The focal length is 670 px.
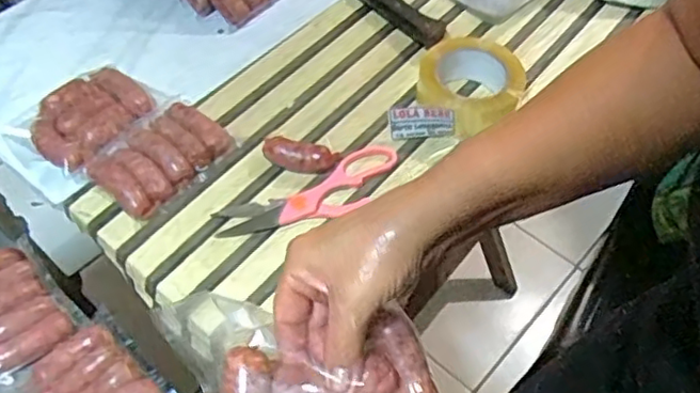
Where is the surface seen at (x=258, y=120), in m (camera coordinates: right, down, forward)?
(-0.101, -0.084, 0.738)

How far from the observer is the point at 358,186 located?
27.04 inches

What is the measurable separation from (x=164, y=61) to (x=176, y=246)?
0.834ft

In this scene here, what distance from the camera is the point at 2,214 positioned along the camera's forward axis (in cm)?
148.4

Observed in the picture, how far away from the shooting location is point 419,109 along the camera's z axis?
706 millimetres

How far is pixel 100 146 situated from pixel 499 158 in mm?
464

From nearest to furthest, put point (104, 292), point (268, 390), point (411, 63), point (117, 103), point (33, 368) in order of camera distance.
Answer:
1. point (268, 390)
2. point (33, 368)
3. point (117, 103)
4. point (411, 63)
5. point (104, 292)

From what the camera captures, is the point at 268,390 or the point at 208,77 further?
the point at 208,77

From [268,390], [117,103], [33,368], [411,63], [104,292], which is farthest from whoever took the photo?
[104,292]

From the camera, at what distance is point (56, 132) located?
0.699 meters

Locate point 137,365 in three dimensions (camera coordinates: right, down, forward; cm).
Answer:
(-19.8, 15.7, 62.0)

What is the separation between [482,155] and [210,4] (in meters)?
0.545

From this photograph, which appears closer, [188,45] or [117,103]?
[117,103]

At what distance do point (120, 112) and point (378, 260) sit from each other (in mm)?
448

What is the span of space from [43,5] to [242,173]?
390 millimetres

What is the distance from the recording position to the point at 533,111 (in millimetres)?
390

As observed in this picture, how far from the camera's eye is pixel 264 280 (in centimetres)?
62.5

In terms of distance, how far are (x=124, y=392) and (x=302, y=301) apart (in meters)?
0.283

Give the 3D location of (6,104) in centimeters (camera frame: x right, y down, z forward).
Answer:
(-38.6, -10.4, 75.1)

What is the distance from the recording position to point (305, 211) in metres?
0.668

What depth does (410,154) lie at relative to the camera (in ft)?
2.348

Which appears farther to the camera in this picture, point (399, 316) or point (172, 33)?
point (172, 33)

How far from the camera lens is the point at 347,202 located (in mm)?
678
